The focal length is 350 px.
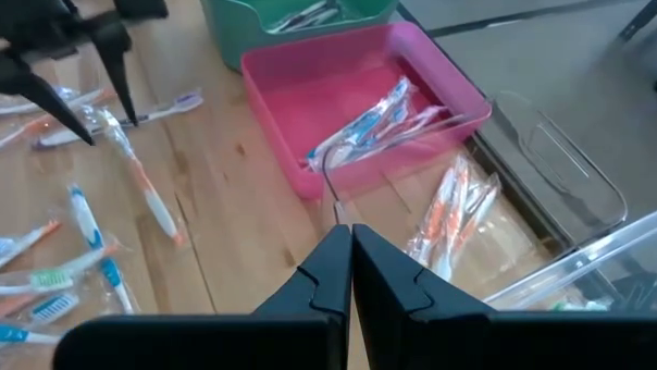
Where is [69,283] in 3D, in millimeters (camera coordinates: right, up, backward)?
(-222, -84, -299)

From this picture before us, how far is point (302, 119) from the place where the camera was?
0.453 m

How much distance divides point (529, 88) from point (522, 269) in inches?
74.01

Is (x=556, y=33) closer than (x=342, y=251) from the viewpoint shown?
No

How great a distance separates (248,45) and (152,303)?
0.974ft

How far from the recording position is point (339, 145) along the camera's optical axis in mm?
418

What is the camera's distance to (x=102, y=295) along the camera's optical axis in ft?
1.004

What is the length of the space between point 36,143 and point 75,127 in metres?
0.121

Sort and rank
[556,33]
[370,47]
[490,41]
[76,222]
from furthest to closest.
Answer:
[556,33] → [490,41] → [370,47] → [76,222]

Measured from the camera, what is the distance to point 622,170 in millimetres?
1701

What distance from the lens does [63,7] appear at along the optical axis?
0.271 metres

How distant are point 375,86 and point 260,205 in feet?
0.804

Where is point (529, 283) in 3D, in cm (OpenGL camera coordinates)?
(12.6, -6.2, -22.2)

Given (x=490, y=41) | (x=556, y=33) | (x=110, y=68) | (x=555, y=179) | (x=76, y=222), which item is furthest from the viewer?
(x=556, y=33)

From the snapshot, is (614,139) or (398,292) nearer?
(398,292)

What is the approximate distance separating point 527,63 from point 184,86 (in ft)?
7.069

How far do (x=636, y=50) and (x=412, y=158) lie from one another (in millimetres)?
2764

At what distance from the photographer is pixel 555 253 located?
1.306ft

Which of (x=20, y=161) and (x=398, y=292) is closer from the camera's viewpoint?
(x=398, y=292)

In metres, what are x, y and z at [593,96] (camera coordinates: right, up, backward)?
(1.476, 0.494, -1.970)

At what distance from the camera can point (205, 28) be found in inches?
20.34

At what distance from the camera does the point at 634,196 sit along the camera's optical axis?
162.6 centimetres

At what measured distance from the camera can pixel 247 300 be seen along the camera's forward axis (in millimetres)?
327
